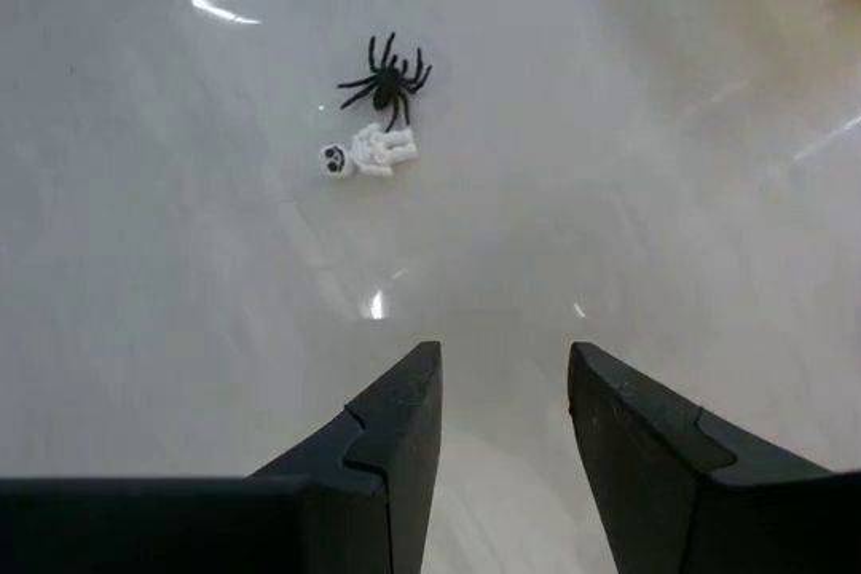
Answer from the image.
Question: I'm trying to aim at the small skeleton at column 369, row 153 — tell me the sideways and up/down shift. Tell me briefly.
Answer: Go 4.6 cm to the left and 3.5 cm up.

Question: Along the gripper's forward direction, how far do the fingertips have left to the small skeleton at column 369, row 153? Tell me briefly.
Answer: 9.1 cm or so.

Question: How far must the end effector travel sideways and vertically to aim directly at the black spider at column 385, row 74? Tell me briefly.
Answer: Correction is 4.2 cm to the left and 6.2 cm up.

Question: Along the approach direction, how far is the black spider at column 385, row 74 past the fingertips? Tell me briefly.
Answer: About 11.0 cm.

